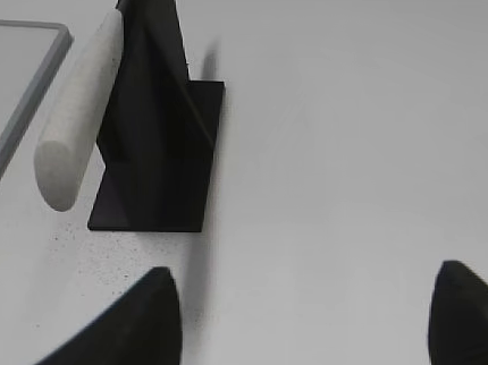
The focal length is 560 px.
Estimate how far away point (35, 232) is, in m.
0.391
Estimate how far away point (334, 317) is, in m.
0.357
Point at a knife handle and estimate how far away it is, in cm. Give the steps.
Position in the image: (70, 130)
Opposite edges: (55, 99), (103, 115)
Apparent size = sqrt((103 - 55)**2 + (115 - 99)**2) = 51 px
Real size ~ 2.3 cm
Distance = focal length * real size / apparent size = 560 * 2.3 / 51 = 25.3 cm
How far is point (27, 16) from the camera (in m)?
0.539
